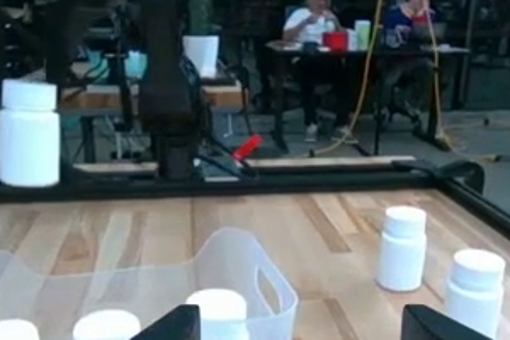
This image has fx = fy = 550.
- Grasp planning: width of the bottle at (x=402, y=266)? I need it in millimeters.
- 41 mm
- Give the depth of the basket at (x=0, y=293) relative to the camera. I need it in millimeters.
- 405 mm
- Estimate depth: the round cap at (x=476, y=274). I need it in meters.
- 0.392 m
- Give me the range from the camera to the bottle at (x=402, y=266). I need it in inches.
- 19.7 in
